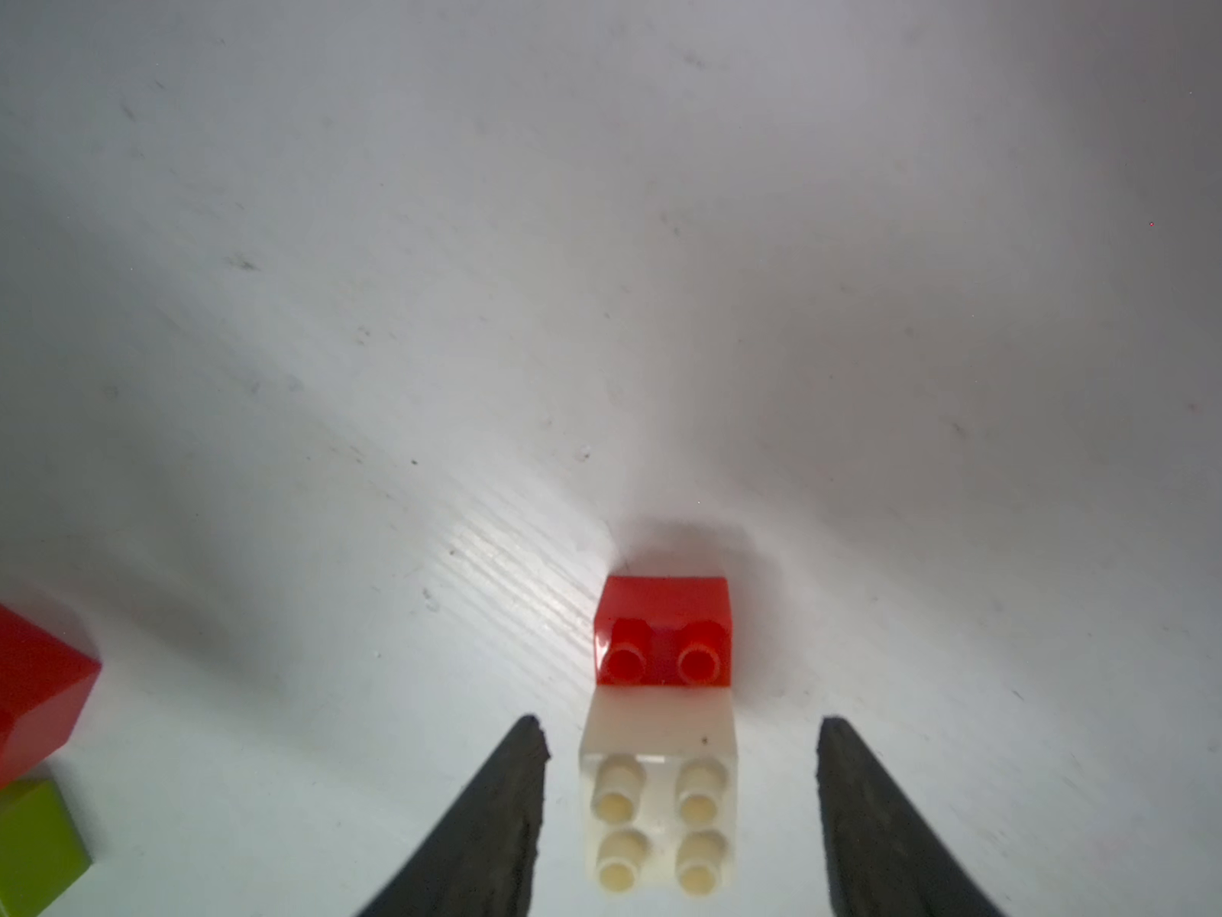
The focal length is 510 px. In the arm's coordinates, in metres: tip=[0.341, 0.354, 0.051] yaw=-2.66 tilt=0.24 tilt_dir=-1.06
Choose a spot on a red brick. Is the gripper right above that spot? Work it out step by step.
Red brick: at (662, 628)
Where the gripper would land: (671, 727)
Gap right in the image ≈ -0.002 m
Gap up in the image ≈ 0.010 m
Image right, in the arm's axes = (cos(yaw), sin(yaw)) = (cos(-2.66), sin(-2.66)) = (-0.886, -0.463)
Image up, in the arm's axes = (-sin(yaw), cos(yaw)) = (0.463, -0.886)
Move = gap right × image right + gap up × image up = -0.002 × (-0.886, -0.463) + 0.010 × (0.463, -0.886) = (0.006, -0.008) m
Goal = tip + move = (0.341, 0.354) + (0.006, -0.008) = (0.347, 0.346) m
Distance to move = √(0.006² + (-0.008)²) = 0.010 m
Lined up (within 0.02 m)? 0.010 < 0.02, so yes
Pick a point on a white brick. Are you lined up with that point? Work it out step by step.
White brick: at (657, 809)
Where the gripper would land: (671, 727)
Gap right in the image ≈ -0.003 m
Gap up in the image ≈ -0.017 m
Image right, in the arm's axes = (cos(yaw), sin(yaw)) = (cos(-2.66), sin(-2.66)) = (-0.886, -0.463)
Image up, in the arm's axes = (-sin(yaw), cos(yaw)) = (0.463, -0.886)
Move = gap right × image right + gap up × image up = -0.003 × (-0.886, -0.463) + (-0.017) × (0.463, -0.886) = (-0.005, 0.016) m
Goal = tip + move = (0.341, 0.354) + (-0.005, 0.016) = (0.336, 0.370) m
Distance to move = √((-0.005)² + 0.016²) = 0.017 m
Lined up (within 0.02 m)? 0.017 < 0.02, so yes
